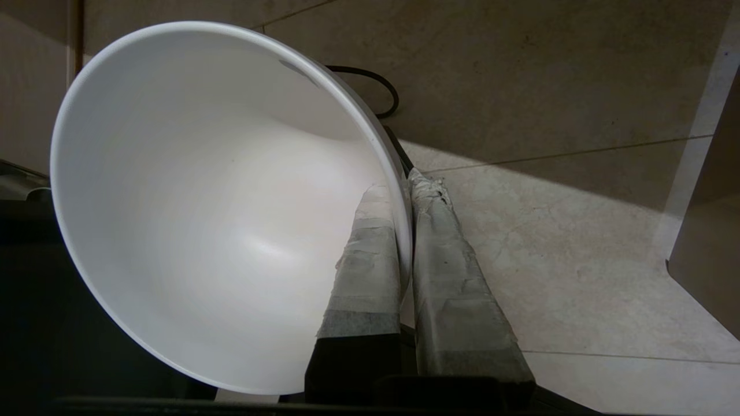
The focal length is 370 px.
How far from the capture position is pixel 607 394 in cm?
62.0

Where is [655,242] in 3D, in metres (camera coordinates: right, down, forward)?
(0.430, 0.049, 0.557)

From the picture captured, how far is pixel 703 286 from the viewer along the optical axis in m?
0.418

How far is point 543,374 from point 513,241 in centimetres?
24.4

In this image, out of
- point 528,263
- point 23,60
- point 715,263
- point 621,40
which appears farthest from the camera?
point 23,60

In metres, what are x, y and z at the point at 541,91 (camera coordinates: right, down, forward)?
(0.267, -0.185, 0.579)

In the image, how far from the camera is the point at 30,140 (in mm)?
940

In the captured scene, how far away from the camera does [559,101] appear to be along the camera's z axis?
1.879ft

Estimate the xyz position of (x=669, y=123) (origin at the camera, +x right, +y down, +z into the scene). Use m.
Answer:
(0.425, -0.124, 0.526)

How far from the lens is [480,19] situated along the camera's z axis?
1.954 feet

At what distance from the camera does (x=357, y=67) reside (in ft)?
2.251

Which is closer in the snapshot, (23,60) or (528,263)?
(528,263)

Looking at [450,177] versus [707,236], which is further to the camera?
[450,177]

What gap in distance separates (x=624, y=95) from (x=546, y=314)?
36.7 centimetres

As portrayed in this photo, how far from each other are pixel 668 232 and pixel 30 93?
4.455 ft

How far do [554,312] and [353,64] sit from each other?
56.5 cm

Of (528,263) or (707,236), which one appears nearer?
(707,236)

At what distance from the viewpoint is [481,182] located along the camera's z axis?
639 mm

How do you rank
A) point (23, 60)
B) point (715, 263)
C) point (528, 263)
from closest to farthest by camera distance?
1. point (715, 263)
2. point (528, 263)
3. point (23, 60)

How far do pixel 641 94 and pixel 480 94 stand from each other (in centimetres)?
22.7

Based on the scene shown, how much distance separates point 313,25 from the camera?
70.4cm

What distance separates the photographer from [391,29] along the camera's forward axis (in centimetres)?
65.1

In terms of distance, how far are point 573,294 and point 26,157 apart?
1288 millimetres
